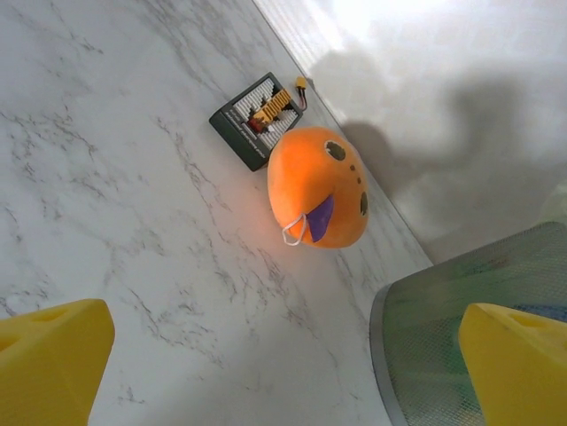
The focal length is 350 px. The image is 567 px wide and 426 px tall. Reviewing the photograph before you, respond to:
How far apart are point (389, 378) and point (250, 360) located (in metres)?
0.172

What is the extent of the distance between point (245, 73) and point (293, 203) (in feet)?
0.704

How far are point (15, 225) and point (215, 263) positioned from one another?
0.129 m

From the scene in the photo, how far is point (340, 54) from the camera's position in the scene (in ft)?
1.713

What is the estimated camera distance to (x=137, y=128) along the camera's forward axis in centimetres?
26.6

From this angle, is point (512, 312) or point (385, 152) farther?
point (385, 152)

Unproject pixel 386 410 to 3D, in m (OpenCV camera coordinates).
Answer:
(0.106, 0.201, 0.348)

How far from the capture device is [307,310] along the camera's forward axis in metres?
0.325

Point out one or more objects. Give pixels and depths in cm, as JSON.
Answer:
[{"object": "orange plush toy", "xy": [319, 186], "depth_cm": 28.3}]

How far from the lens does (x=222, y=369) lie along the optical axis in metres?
0.235

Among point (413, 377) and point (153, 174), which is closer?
point (153, 174)

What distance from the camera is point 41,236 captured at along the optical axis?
0.187 meters

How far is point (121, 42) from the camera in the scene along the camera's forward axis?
11.45 inches

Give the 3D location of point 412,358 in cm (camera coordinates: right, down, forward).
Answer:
(12.7, 14.4, 33.7)

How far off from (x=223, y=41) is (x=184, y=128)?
0.559ft

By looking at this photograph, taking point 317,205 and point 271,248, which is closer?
point 317,205

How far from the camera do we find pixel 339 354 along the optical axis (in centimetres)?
33.3

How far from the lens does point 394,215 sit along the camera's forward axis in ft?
1.938
